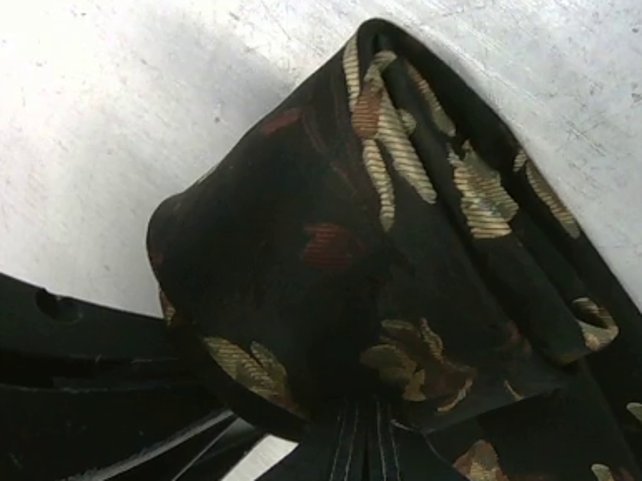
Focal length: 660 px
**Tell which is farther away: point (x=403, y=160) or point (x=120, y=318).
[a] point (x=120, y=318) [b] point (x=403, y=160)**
a

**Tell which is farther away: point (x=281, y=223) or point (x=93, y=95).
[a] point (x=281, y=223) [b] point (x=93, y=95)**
b

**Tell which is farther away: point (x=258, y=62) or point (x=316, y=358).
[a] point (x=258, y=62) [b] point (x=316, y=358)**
a

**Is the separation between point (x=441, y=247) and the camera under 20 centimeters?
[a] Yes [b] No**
a

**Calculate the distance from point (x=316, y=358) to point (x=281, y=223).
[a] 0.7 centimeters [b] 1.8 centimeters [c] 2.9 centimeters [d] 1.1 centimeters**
c

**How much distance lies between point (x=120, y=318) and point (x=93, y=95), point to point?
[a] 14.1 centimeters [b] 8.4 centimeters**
b

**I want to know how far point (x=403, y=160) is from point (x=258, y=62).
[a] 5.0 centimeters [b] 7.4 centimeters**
b

